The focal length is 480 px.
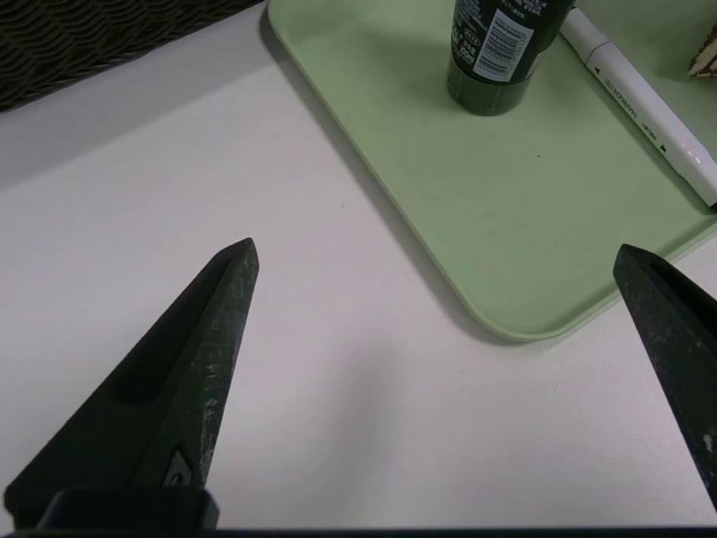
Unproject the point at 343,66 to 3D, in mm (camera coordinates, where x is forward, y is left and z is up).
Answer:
(293, 9, 122)

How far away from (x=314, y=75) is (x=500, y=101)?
0.111m

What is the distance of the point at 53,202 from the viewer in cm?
27.1

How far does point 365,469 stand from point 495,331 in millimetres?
87

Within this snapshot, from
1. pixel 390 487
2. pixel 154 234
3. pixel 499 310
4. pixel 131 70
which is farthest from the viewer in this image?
pixel 131 70

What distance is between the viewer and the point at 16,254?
0.261 meters

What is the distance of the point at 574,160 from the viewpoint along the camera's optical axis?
26.2 centimetres

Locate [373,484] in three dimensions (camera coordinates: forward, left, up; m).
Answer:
(0.211, -0.007, -0.095)

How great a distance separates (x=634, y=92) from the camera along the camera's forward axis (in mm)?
257

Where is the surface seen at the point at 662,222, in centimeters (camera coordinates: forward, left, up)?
(24.6, -16.4, 2.5)

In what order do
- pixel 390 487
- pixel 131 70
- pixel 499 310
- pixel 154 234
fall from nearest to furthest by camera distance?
1. pixel 390 487
2. pixel 499 310
3. pixel 154 234
4. pixel 131 70

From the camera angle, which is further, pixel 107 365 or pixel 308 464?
pixel 107 365

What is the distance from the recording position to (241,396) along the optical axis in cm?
22.8

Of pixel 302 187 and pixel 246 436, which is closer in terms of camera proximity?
pixel 246 436

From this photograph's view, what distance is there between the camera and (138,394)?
77 millimetres

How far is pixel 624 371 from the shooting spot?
0.221 metres

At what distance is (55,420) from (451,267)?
0.199 m

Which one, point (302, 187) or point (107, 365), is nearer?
point (107, 365)

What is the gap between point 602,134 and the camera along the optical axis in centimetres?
26.6

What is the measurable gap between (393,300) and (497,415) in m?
0.073

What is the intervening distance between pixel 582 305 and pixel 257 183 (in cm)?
18.3

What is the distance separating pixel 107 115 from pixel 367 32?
0.531 ft

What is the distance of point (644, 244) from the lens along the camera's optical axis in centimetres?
24.2
